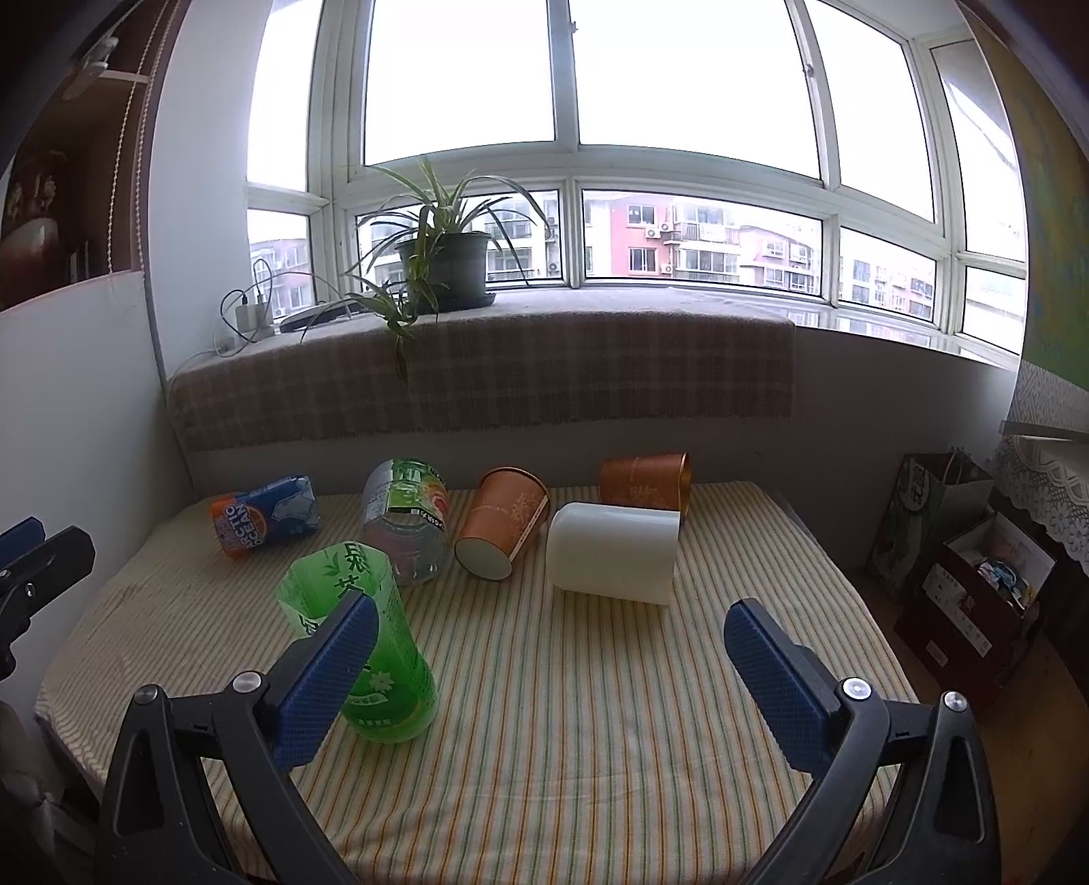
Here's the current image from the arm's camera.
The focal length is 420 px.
estimated width of the orange paper cup at (503, 523) (cm): 5.6
estimated 3D distance, the striped table at (578, 694) to the white cup at (612, 553) (cm): 10.5
closer one (the striped table at (578, 694), the blue-orange Arctic Ocean cup at (265, 514)): striped table
line length the green cut bottle cup at (396, 658) to the potted plant at (446, 265) (cm): 52.9
